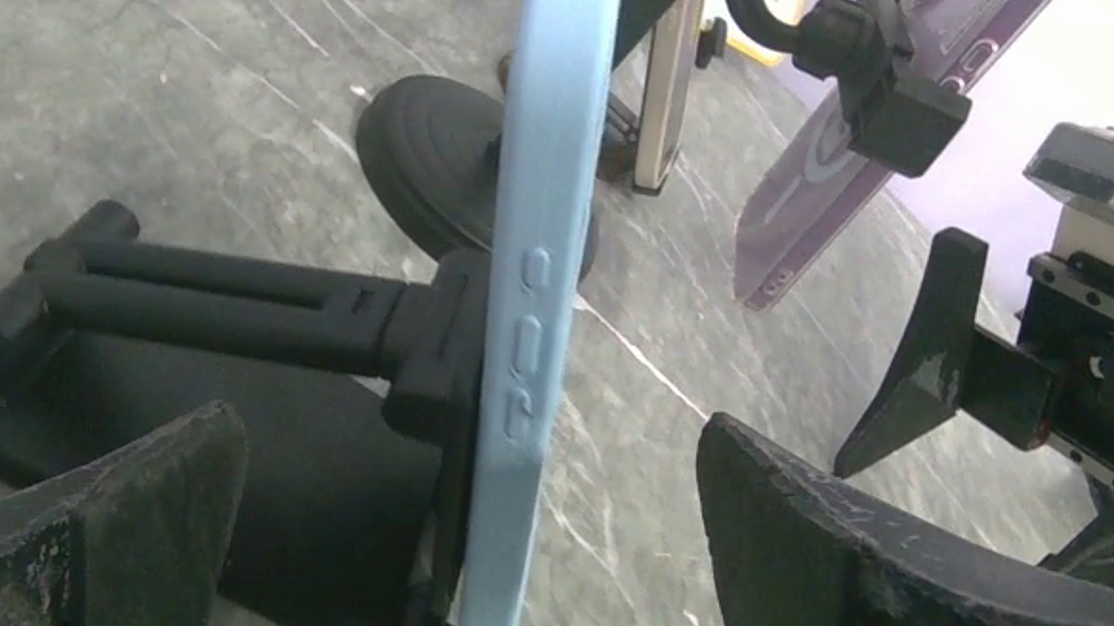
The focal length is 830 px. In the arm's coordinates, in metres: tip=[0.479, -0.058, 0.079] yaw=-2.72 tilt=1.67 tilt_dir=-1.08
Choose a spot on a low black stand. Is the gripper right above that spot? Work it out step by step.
Low black stand: pixel (136, 333)
Spot straight below the gripper: (468, 425)
Offset right in the picture ≈ -0.057 m
Offset up in the picture ≈ 0.022 m
Picture right, in the arm's axes = (cos(yaw), sin(yaw)) = (cos(-2.72), sin(-2.72)) = (-0.912, -0.409)
Picture up, in the arm's axes = (-sin(yaw), cos(yaw)) = (0.409, -0.912)
Move = offset right × picture right + offset up × picture up = -0.057 × (-0.912, -0.409) + 0.022 × (0.409, -0.912) = (0.061, 0.003) m
Goal = tip + move = (0.479, -0.058) + (0.061, 0.003) = (0.540, -0.055) m
Distance to move = √(0.061² + 0.003²) = 0.061 m
Lined up (within 0.02 m)? 0.061 ≥ 0.02, so no
